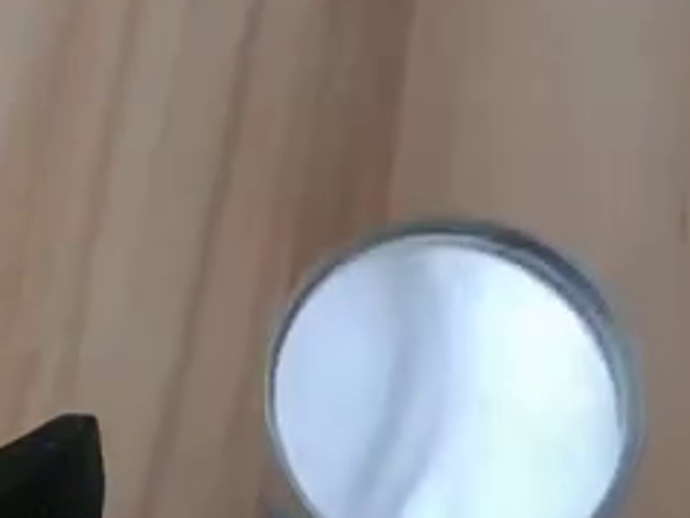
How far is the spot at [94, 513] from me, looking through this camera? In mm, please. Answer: 102 mm
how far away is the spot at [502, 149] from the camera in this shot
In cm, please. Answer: 30.1 cm
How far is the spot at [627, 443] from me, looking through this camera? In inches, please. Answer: 6.7 in
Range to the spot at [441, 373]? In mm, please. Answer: 171 mm
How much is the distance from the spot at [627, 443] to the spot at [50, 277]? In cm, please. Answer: 17.4 cm
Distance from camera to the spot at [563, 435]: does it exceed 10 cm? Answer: yes
